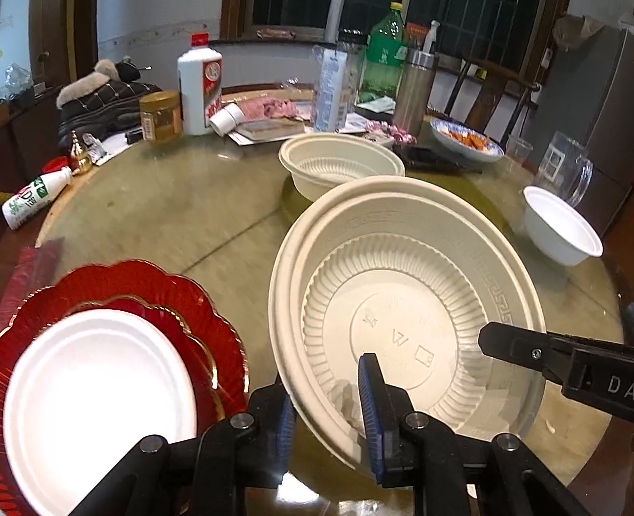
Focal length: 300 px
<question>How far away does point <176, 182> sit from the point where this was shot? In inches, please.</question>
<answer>Relative to the camera, point <176, 182> sits at a depth of 16.1in.</answer>
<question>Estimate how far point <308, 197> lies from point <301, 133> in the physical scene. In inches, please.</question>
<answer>In the real scene, point <301, 133> and point <308, 197> are separated by 8.8in, point to point.</answer>
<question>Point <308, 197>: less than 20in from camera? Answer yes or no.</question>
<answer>yes</answer>
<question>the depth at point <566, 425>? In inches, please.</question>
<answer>Seen from the camera, point <566, 425> lies at a depth of 7.8in.</answer>
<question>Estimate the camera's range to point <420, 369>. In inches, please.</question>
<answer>Along the camera's viewing axis, point <420, 369> is 5.7in out.</answer>
